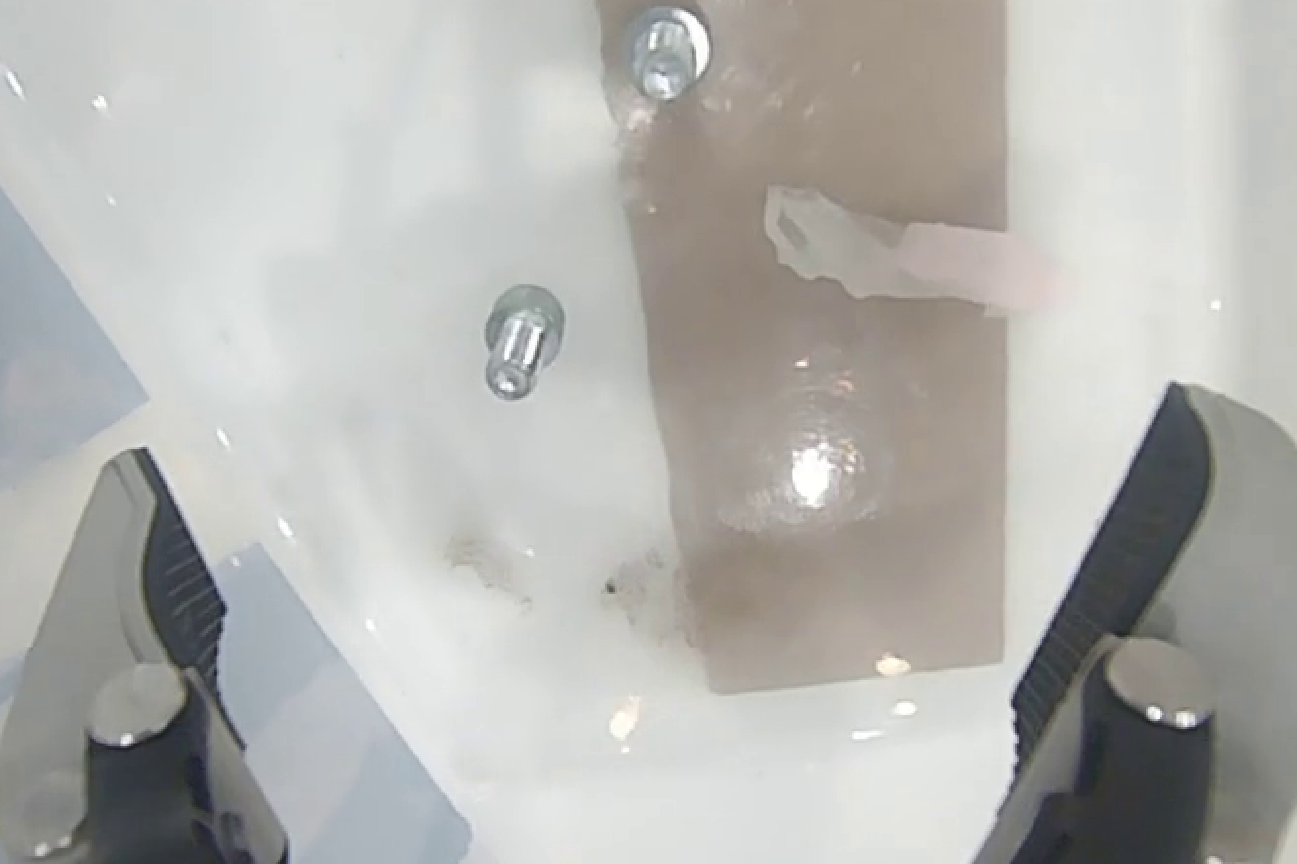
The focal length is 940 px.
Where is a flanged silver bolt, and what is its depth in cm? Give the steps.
Position in the image: (526, 330)
Edge pixels: (525, 285), (525, 396)
Size in the image = 396 − 285 = 111 px
Physical size ≈ 1.9 cm
Distance = focal length × physical size / size in the image = 940 × 1.9 / 111 = 16.1 cm
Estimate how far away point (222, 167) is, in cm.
14.7
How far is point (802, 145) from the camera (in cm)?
14.5
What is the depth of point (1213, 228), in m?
0.151
